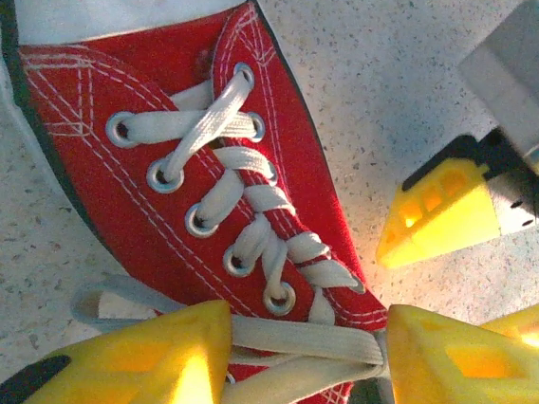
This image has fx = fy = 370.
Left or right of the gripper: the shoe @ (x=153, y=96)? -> left
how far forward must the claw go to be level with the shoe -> 0.033 meters
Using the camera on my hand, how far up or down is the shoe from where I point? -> up by 0.050 meters
